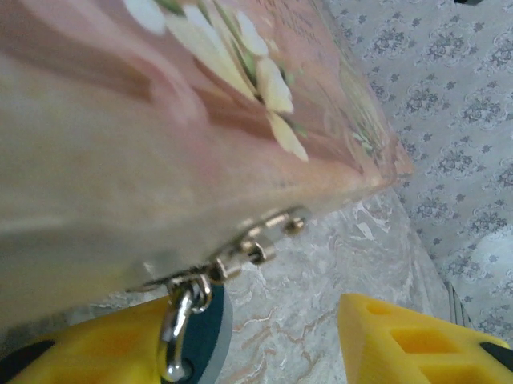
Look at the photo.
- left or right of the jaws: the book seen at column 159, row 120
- From what I can see, left.
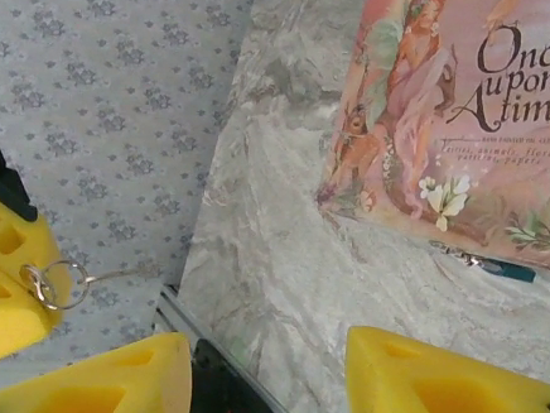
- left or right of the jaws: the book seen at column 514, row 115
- From what I can see, right.
